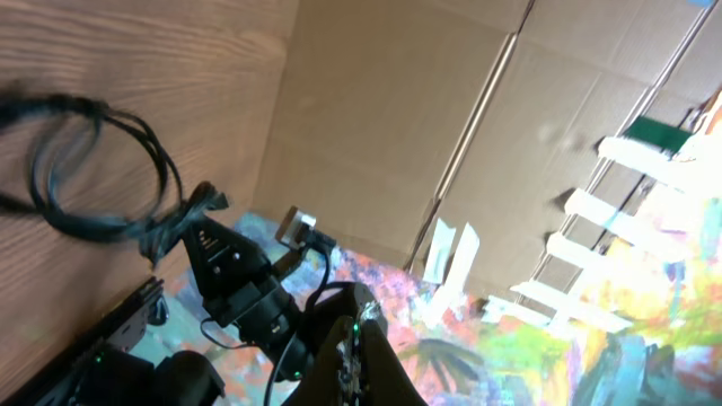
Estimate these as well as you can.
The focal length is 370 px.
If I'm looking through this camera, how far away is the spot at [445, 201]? approximately 87.8 centimeters
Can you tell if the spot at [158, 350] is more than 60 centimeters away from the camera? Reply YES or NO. YES
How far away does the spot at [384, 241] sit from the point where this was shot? approximately 94.1 centimeters
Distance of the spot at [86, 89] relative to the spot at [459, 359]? approximately 106.2 centimeters
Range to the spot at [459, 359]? approximately 105.8 centimeters
